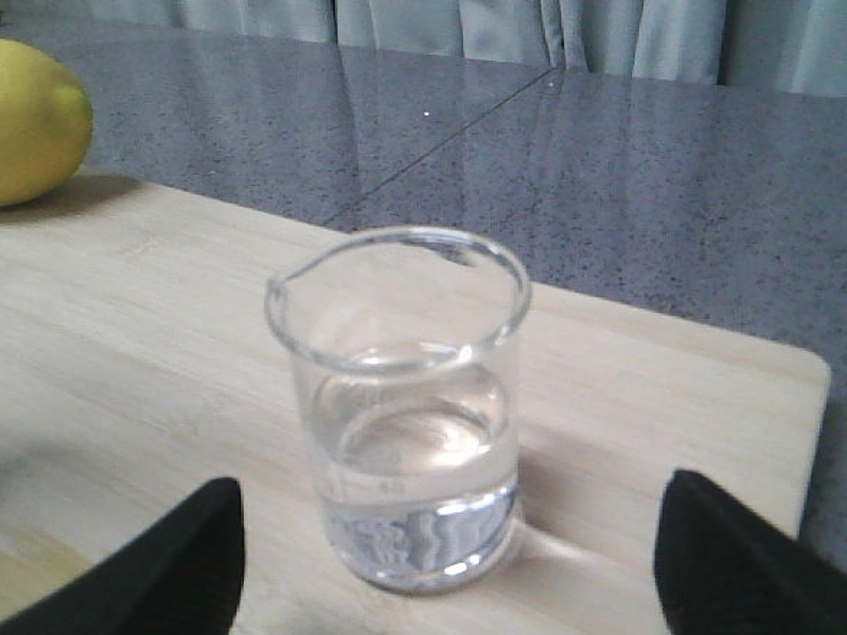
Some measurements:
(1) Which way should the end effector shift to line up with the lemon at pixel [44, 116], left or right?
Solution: left
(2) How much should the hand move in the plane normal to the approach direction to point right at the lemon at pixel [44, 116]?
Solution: left by 16.0 centimetres, then up by 5.2 centimetres
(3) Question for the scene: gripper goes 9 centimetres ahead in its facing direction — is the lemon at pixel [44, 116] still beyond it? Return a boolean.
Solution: true
